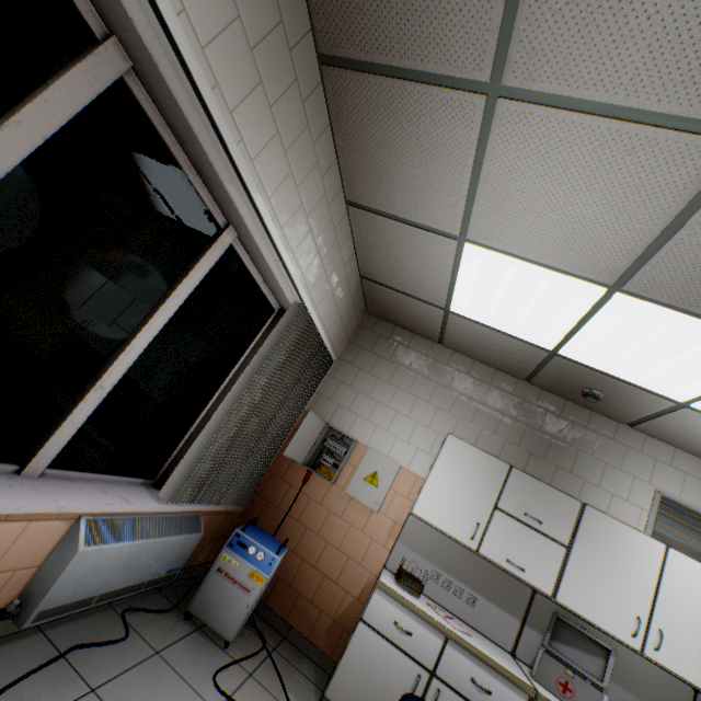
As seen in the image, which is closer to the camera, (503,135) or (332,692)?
(503,135)

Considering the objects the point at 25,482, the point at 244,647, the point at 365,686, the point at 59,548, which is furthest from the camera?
the point at 244,647

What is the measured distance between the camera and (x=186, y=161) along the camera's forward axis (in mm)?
1713

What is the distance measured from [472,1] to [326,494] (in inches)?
147

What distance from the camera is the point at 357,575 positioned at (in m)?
3.32

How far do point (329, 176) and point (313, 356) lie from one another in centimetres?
151

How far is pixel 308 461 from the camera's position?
374 cm

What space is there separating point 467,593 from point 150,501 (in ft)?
9.08

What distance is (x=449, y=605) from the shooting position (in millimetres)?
3119

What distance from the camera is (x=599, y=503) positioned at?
328 centimetres

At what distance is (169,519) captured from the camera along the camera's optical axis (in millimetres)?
2482

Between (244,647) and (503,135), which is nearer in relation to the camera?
(503,135)

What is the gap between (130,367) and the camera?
1.95 metres

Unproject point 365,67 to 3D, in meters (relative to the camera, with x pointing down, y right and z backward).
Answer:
(-1.50, 0.08, -1.85)

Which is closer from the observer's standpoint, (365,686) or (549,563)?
(365,686)

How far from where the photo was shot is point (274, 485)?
12.3 feet

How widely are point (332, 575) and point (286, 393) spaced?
5.99 ft

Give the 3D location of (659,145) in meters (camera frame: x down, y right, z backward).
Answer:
(-0.86, 1.30, -1.47)

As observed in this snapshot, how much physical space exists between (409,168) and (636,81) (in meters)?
1.16

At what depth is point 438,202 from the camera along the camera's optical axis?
234 cm

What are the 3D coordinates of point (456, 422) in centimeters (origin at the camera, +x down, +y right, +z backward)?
(77, 113, -376)

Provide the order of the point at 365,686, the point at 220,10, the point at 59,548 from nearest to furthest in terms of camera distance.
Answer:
1. the point at 220,10
2. the point at 59,548
3. the point at 365,686

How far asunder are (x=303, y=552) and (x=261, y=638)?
72cm
